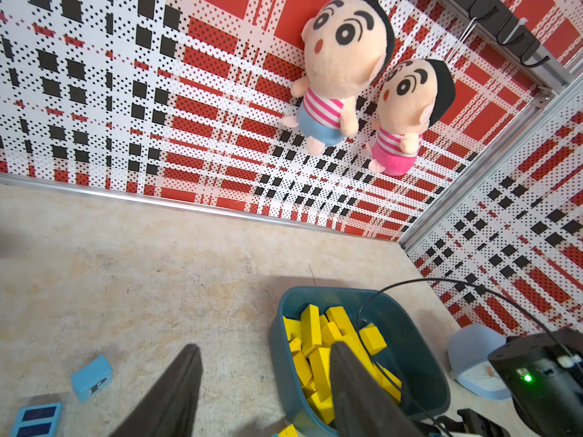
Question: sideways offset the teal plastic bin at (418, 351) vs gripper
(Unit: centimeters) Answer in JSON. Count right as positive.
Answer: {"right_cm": 24.1}

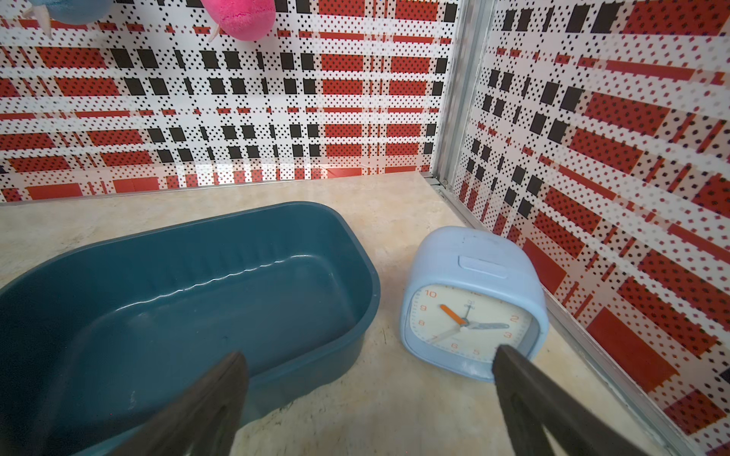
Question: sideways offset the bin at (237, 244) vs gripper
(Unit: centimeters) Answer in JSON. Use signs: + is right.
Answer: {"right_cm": -12.8}

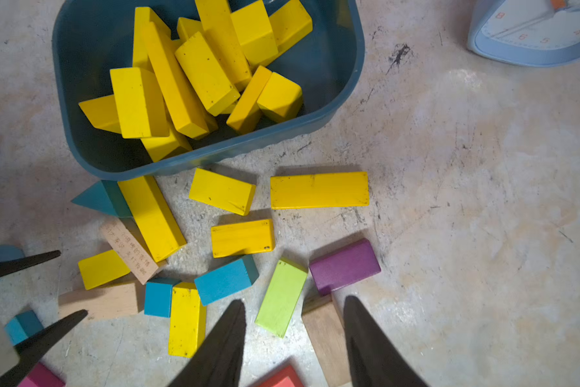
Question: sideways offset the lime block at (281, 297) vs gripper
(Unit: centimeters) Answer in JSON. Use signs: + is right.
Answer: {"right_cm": -1.1}

